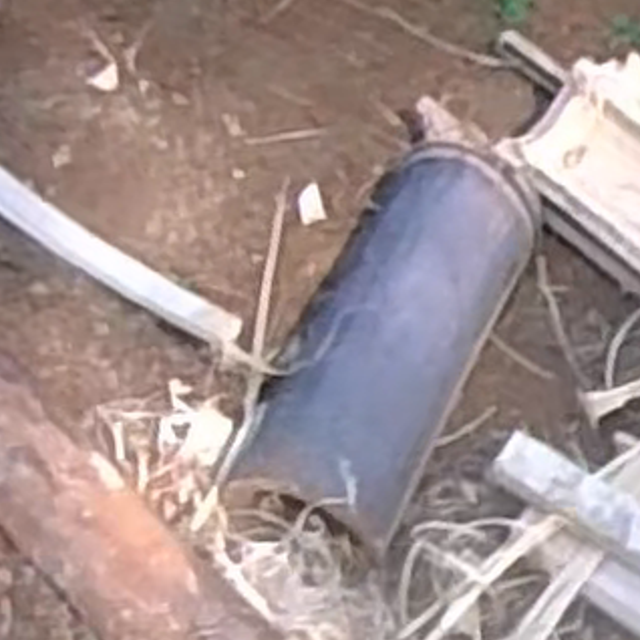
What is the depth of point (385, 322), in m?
0.781
